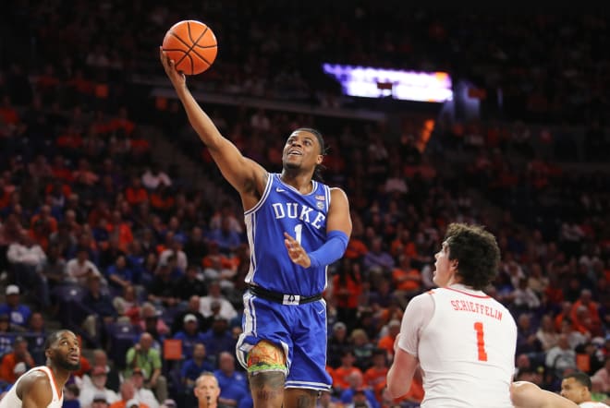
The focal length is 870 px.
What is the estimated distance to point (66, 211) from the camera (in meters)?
14.2

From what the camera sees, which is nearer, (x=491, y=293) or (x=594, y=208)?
(x=491, y=293)

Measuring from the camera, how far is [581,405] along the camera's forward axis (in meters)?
6.29

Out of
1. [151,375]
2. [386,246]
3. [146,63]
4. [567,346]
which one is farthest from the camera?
[146,63]

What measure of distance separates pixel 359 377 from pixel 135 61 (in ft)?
37.0

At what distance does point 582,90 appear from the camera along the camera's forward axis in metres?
25.4

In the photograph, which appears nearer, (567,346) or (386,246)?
(567,346)

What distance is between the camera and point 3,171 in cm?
1534

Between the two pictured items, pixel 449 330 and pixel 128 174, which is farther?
pixel 128 174

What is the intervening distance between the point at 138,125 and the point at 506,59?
12013 mm

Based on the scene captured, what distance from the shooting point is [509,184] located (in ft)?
70.9

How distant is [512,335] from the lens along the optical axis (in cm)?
421

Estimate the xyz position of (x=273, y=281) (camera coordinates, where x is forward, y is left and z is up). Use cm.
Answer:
(525, 19, -47)

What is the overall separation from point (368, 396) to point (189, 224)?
17.5 ft

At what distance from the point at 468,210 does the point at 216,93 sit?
21.6ft

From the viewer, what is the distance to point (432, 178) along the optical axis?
68.0 ft

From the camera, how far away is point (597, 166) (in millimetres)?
24031

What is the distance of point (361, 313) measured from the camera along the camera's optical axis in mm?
14172

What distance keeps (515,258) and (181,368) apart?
8725 millimetres

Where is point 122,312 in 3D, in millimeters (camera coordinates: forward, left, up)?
(12578, 2643, -1572)

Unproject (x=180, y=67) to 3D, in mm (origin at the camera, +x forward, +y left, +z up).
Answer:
(5371, 768, 843)

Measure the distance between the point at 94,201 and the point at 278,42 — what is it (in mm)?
9820

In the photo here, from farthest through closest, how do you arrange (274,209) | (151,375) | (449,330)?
(151,375)
(274,209)
(449,330)
